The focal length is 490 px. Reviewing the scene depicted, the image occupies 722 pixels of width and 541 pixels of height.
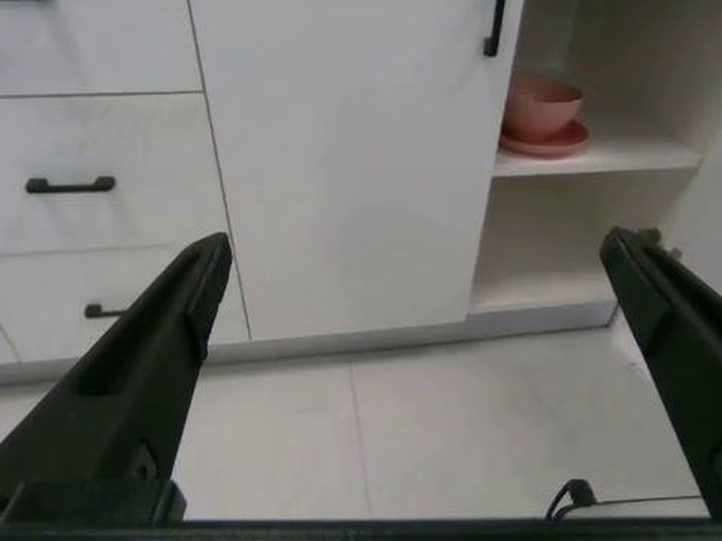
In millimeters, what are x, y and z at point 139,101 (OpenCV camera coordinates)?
(-272, -208, 622)

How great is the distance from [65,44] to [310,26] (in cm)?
27.9

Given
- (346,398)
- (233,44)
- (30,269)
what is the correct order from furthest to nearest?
(346,398) > (30,269) > (233,44)

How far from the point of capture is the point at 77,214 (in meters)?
0.70

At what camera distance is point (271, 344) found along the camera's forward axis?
940 millimetres

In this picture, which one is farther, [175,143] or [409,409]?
[409,409]

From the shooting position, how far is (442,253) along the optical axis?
2.687ft

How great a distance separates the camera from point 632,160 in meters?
0.80

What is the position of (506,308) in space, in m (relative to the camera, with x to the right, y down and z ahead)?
(0.282, 0.075, 0.944)

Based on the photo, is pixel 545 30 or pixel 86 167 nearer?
pixel 86 167

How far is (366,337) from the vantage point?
38.03 inches

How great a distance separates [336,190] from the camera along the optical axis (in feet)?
2.37

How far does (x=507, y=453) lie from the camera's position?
0.82 m

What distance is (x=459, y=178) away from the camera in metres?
0.74

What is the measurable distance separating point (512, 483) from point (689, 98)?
713mm

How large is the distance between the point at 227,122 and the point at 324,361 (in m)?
0.50

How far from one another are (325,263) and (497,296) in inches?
14.43

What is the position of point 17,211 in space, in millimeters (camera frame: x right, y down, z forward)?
(-466, -80, 691)

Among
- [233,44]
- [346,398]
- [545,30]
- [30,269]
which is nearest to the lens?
[233,44]

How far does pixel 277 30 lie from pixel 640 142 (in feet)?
2.12

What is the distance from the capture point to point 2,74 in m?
0.59

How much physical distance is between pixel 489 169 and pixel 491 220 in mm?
393

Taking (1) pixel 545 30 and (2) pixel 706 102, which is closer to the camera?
(2) pixel 706 102
